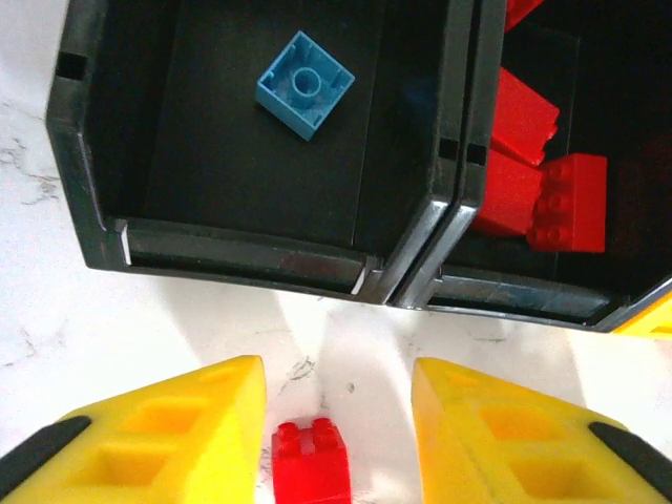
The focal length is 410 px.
1. how much the gripper must go left-right, up-down and front-back for touching the small red studded plastic brick at pixel (526,118)? Use a full sentence.
The hand-frame displacement from the fingertips to the small red studded plastic brick at pixel (526,118) is 8.7 centimetres right, 3.2 centimetres up and 13.2 centimetres forward.
2. In the end effector's frame, what displacement reaches the blue brick at pixel (305,83)? Use a full sentence.
The fingertips will meet the blue brick at pixel (305,83) after a gripper-frame move of 1.7 centimetres left, 4.7 centimetres up and 12.9 centimetres forward.
3. Left or right: where is the red lego at pixel (570,210) relative to the jaws? Use a full sentence.
In this image, the red lego at pixel (570,210) sits on the gripper's right.
4. How far forward is the red lego at pixel (570,210), measured from the fingertips along where the gripper points? Use a full sentence.
Along the gripper's pointing direction, the red lego at pixel (570,210) lies ahead of the fingertips by 11.9 centimetres.
